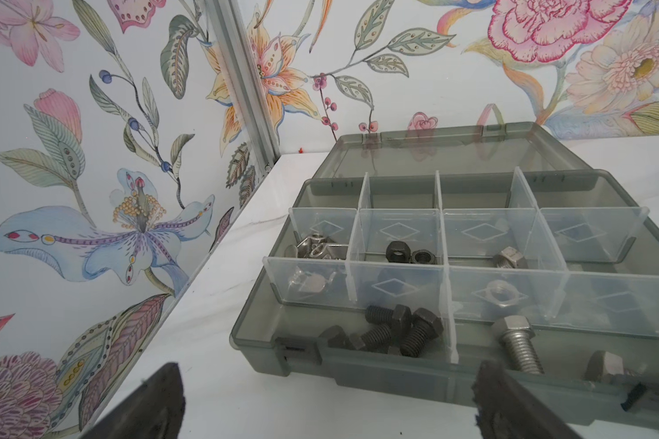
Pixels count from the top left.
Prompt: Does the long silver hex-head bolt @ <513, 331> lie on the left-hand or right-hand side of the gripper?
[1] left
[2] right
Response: 2

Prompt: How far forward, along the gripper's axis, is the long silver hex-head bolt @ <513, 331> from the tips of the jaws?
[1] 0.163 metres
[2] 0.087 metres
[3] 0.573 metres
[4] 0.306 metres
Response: 2

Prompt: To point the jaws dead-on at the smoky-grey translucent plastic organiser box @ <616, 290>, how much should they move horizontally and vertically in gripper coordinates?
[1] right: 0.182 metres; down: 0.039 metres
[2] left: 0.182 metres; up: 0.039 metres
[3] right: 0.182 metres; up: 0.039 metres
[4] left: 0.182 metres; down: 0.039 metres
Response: 1

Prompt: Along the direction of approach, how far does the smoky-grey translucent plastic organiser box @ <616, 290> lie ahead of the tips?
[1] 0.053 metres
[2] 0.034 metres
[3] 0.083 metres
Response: 3

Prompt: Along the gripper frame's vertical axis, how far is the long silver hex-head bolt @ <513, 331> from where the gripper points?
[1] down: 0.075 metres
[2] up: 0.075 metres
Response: 1

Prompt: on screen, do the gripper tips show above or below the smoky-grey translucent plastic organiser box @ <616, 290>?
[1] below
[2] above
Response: 1

